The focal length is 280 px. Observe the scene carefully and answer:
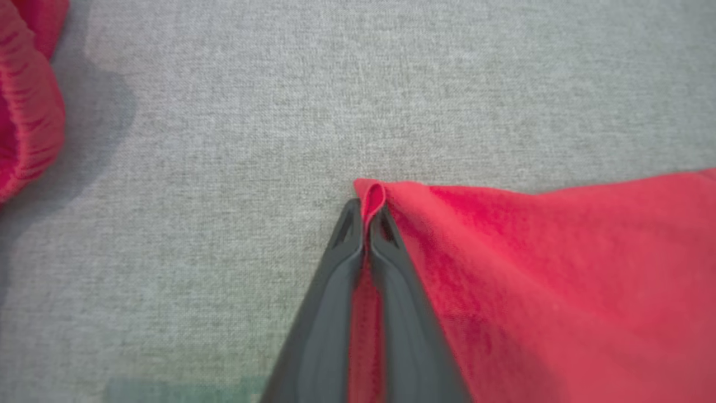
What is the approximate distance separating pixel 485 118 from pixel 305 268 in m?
0.087

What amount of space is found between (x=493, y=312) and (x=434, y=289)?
0.068ft

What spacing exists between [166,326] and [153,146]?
6.3 cm

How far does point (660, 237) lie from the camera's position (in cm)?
9.7

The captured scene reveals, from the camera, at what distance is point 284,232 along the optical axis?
9.4cm

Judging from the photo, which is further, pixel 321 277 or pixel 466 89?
pixel 466 89

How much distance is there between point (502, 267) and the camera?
3.63 inches

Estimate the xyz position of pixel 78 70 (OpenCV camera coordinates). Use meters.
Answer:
(-0.115, -0.050, 0.106)

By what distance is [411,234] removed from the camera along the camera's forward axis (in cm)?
9.6

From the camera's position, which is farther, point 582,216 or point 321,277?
point 582,216

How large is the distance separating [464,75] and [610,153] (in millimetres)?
65

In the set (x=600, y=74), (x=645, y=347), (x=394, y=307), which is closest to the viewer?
(x=394, y=307)

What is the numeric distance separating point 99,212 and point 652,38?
0.245 m

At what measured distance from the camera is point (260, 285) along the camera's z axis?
0.297 ft

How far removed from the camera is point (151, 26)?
11.1 centimetres

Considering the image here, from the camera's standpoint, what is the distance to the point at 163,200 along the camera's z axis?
96 mm

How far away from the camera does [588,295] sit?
0.093m

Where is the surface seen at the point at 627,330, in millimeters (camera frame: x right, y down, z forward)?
(92, 47, 88)

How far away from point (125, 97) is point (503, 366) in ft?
0.552

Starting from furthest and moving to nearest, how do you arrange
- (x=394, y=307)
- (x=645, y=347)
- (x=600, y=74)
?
(x=600, y=74), (x=645, y=347), (x=394, y=307)

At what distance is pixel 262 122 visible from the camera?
102 mm

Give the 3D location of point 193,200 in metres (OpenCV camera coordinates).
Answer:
(-0.058, 0.002, 0.096)
